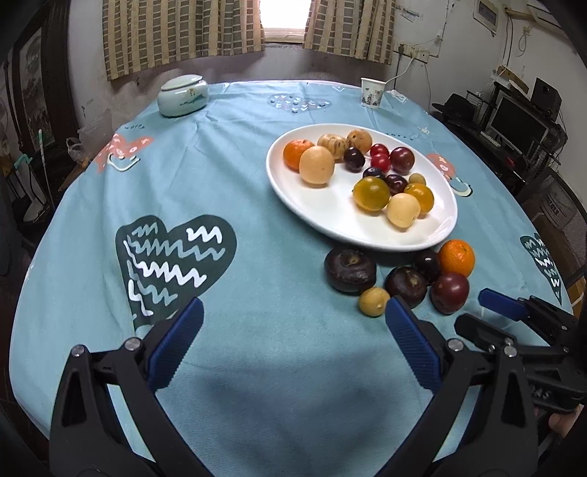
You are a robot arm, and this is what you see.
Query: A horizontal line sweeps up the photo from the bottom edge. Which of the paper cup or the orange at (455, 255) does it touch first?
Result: The orange
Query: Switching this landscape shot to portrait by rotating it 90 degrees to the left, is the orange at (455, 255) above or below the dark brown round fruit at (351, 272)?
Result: Above
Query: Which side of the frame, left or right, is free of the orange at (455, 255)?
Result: Left
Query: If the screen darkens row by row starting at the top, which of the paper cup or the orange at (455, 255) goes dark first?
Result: The paper cup
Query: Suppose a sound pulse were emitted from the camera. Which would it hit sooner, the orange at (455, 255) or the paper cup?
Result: The orange
